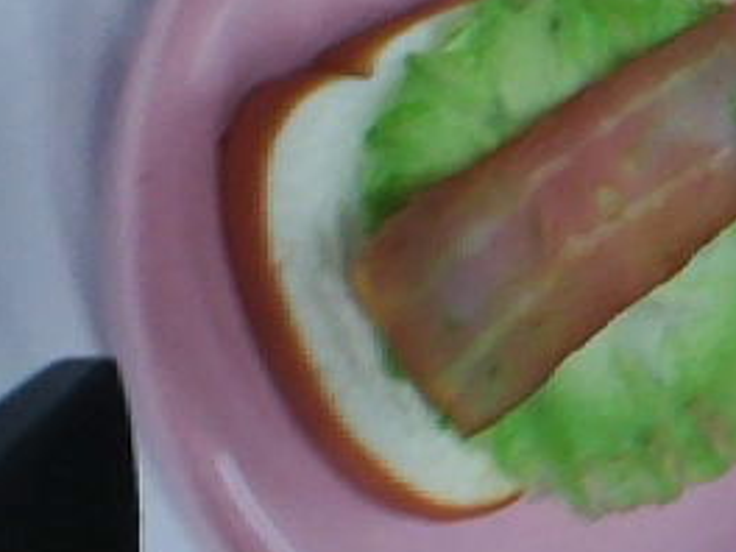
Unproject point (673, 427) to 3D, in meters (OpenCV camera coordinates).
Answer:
(0.064, 0.032, 0.290)

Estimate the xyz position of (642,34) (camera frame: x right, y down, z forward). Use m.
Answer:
(0.058, -0.051, 0.284)

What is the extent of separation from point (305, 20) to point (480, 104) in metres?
0.040

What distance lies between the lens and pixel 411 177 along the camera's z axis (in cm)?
26.4

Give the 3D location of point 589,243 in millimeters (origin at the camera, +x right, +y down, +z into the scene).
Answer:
(43, -6, 269)

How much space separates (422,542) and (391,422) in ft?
0.112

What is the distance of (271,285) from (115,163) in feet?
0.121

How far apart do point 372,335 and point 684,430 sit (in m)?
0.073

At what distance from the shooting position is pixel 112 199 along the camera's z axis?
0.247 m

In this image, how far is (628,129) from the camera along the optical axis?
27.6cm

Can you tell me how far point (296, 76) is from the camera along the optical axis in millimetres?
271

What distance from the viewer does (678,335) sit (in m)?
0.292

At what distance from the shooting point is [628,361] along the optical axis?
0.285 metres

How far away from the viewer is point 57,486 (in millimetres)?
109

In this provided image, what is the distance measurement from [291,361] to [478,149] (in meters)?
0.053

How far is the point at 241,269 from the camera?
0.876ft

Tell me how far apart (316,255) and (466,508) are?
0.194 feet

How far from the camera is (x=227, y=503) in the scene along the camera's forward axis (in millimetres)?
264
